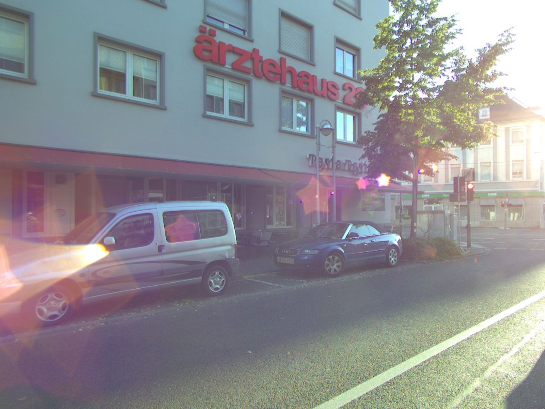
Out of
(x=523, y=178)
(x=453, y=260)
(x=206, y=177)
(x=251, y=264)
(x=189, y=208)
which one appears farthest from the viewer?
(x=523, y=178)

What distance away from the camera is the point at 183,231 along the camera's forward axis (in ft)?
21.8

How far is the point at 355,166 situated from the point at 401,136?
13.0ft

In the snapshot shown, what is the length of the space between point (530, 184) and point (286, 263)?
3901 centimetres

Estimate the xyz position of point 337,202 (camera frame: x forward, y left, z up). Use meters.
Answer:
(15.72, -3.02, 0.06)

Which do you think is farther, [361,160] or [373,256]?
[361,160]

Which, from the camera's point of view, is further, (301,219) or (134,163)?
(301,219)

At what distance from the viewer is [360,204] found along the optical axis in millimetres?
16961

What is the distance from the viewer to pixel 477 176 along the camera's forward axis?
3848 centimetres

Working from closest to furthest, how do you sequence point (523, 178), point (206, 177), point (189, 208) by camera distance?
point (189, 208) → point (206, 177) → point (523, 178)

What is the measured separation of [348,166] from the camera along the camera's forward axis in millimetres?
16194

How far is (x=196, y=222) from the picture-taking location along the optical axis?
245 inches

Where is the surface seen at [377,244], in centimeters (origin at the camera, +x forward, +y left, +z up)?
(967, -302, -110)

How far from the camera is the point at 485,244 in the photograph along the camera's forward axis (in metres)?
16.3

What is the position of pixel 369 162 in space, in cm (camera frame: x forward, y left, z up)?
(1394, -401, 166)

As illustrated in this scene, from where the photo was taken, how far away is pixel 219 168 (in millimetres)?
10755

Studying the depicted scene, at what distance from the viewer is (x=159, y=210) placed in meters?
5.75

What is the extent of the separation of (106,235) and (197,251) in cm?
161

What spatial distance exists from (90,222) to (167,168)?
364 centimetres

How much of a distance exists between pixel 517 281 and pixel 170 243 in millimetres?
7296

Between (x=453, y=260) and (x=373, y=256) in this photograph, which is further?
(x=453, y=260)

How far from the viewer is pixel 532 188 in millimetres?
35754

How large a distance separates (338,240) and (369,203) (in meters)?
9.27
